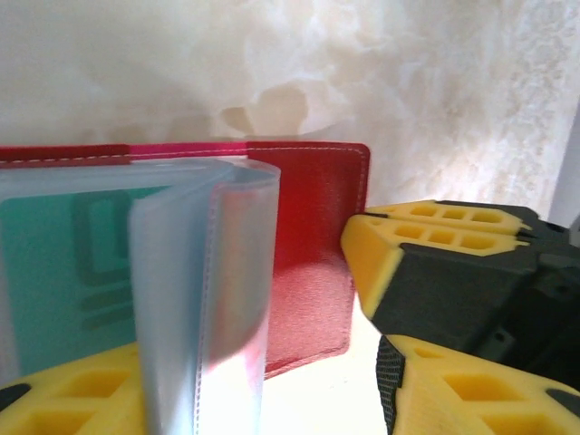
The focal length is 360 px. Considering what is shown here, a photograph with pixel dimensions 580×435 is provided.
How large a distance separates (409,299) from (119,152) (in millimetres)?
103

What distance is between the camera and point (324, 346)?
0.178 m

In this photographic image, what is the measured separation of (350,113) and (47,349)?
0.141 meters

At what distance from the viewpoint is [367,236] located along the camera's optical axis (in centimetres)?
13.9

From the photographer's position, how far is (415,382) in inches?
2.71

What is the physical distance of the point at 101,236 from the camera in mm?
90

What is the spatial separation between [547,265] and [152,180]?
0.114 meters

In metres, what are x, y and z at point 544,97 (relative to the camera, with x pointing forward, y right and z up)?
(0.376, 0.278, 0.132)

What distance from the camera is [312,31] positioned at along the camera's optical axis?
0.134 metres

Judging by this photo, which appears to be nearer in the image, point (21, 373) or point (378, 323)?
point (21, 373)

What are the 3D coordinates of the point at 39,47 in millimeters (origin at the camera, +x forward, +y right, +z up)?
(80, -55, 39)

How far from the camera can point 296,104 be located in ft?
0.450

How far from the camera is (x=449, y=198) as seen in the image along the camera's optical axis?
0.265 meters

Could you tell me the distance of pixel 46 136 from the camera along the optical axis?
0.085 metres

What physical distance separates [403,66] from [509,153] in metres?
0.223

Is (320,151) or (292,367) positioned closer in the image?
(320,151)

